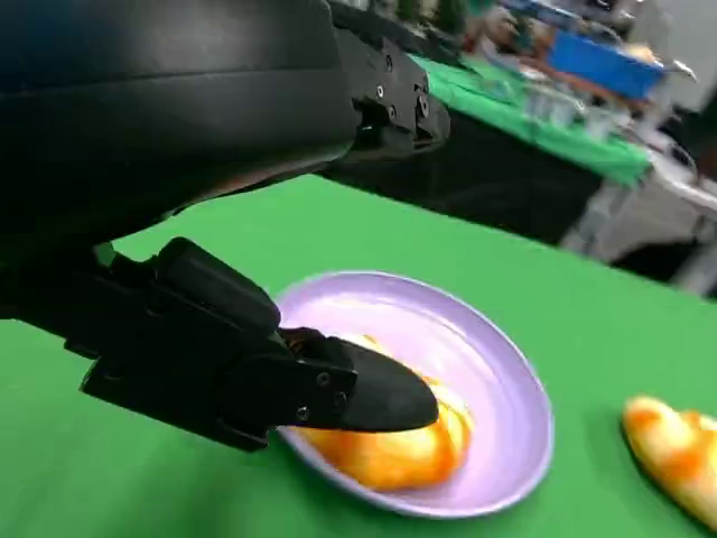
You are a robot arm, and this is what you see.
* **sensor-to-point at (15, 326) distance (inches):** 10.0
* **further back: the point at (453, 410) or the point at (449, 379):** point at (449, 379)
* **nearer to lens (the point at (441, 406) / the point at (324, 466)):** point at (324, 466)
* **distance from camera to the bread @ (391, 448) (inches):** 8.5
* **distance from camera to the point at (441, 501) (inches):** 8.8
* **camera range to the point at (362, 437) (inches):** 8.5
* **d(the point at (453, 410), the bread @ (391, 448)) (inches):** 1.9
